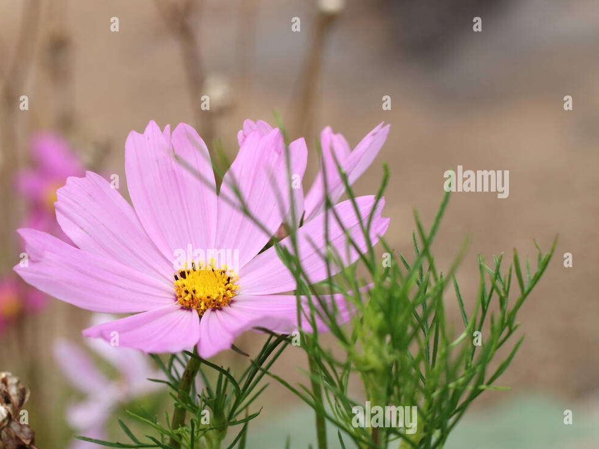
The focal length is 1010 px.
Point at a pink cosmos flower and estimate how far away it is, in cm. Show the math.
Pixel: (188, 243)
Edge pixels: (15, 269), (386, 219)
Span in pixels = √((386 − 15)² + (269 − 219)²) = 374 px
Physical span ≈ 7.9 cm
Depth = focal length × physical span / span in pixels = 1010 × 7.9 / 374 = 21.3 cm
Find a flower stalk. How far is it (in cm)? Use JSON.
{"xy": [174, 426], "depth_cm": 19.3}
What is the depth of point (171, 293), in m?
0.223
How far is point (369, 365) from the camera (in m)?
0.178
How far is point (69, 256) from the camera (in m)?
0.195
